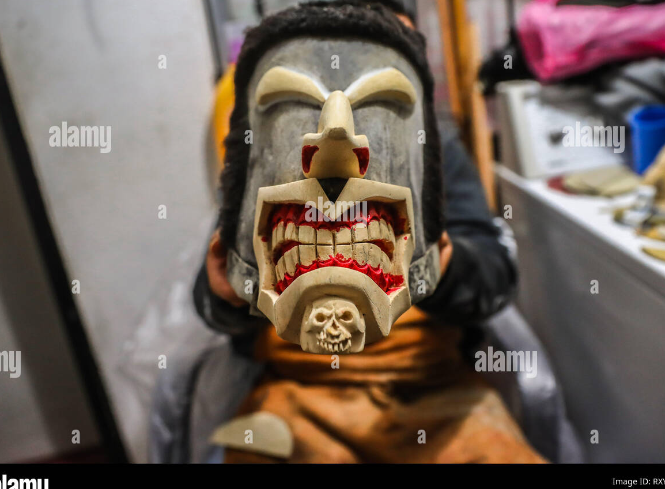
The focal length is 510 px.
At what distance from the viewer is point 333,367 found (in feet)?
2.48

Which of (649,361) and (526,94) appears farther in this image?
(526,94)

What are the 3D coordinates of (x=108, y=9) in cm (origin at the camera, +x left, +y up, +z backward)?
(35, 37, -80)

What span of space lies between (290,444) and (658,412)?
1.80 feet

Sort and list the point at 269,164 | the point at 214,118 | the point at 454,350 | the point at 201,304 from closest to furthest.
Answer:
the point at 269,164, the point at 201,304, the point at 454,350, the point at 214,118

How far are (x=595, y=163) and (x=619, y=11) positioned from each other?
31 centimetres

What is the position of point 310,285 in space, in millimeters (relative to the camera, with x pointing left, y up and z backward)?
(17, -32, -401)

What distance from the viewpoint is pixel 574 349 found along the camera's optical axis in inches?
39.5

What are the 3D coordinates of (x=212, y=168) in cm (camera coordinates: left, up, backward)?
(25, 16, -105)

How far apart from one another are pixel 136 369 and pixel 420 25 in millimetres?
822

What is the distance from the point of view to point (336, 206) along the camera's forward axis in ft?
1.38

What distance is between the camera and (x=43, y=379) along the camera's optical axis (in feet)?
3.73

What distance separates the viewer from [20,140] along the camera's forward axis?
856 mm

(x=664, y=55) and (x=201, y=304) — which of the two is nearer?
(x=201, y=304)

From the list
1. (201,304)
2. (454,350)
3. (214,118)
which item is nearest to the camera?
(201,304)

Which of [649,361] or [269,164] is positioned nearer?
[269,164]

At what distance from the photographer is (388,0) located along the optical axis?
64cm

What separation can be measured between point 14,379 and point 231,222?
700mm

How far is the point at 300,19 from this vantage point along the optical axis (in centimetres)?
48

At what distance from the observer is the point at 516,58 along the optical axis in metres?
1.22

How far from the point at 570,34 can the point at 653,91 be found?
206mm

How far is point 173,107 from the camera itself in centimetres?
99

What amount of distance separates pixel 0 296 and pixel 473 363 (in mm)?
815
